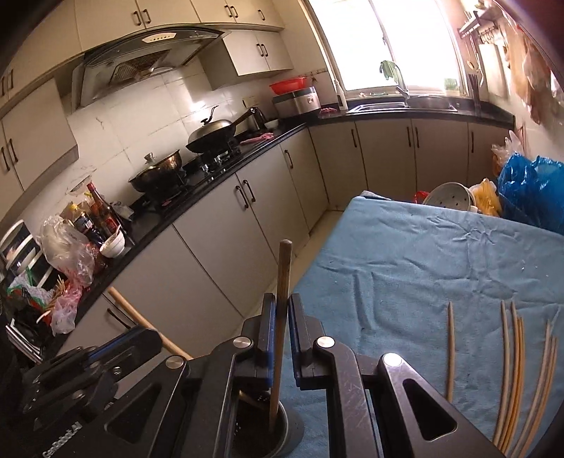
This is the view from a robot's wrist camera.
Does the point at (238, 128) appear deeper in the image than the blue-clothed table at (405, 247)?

Yep.

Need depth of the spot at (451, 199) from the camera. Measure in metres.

0.598 m.

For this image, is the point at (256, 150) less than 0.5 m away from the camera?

Nope.

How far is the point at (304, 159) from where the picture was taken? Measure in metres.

1.408 m.

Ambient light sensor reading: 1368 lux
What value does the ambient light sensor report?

1368 lux

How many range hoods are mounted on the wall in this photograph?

One range hood

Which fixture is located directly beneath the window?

The sink

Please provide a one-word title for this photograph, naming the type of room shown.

Kitchen

